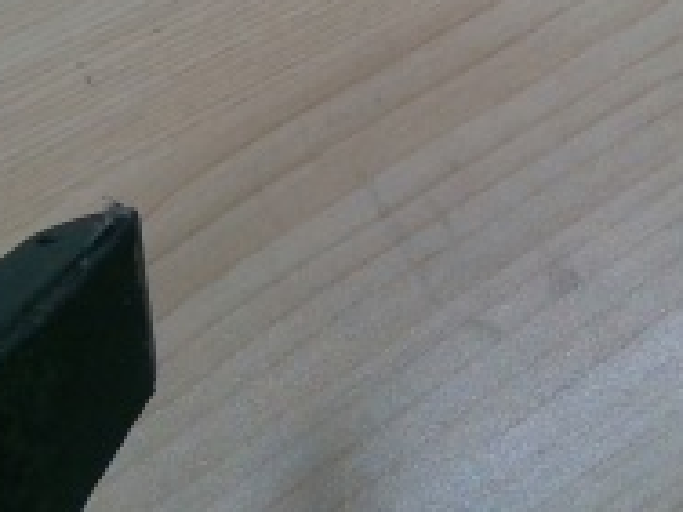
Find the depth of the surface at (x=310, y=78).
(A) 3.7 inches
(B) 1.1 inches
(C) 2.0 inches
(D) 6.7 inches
(D)

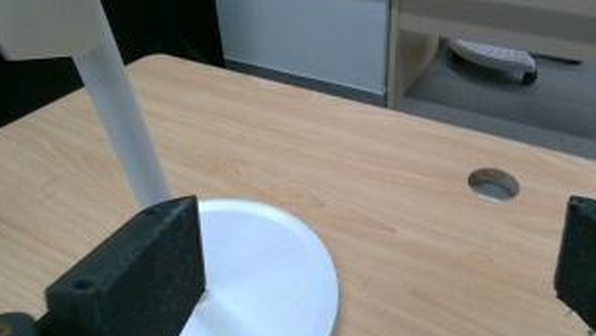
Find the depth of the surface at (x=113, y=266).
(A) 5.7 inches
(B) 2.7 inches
(B)

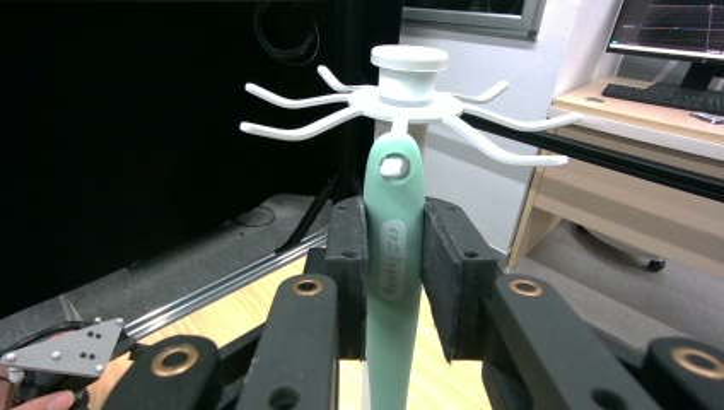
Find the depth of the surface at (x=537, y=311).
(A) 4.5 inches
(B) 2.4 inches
(B)

